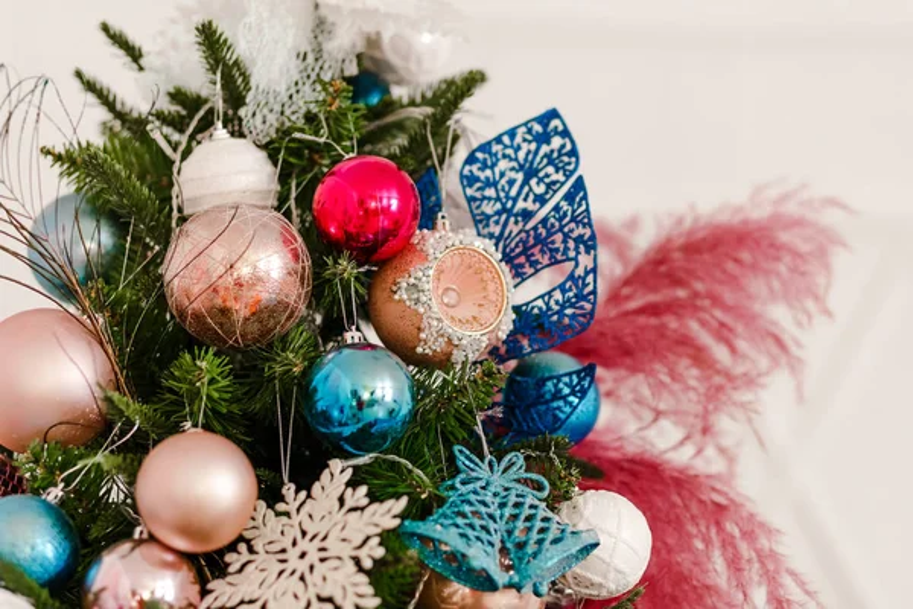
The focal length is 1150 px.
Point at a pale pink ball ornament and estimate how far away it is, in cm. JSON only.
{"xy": [197, 492], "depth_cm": 70.7}
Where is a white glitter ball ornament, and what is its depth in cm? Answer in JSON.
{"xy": [612, 547], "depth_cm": 81.4}
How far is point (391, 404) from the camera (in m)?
0.78
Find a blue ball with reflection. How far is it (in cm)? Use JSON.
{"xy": [359, 398], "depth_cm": 76.8}
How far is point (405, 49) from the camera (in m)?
1.00
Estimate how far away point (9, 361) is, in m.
0.78
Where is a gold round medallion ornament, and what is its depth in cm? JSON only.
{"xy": [442, 299], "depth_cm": 86.6}
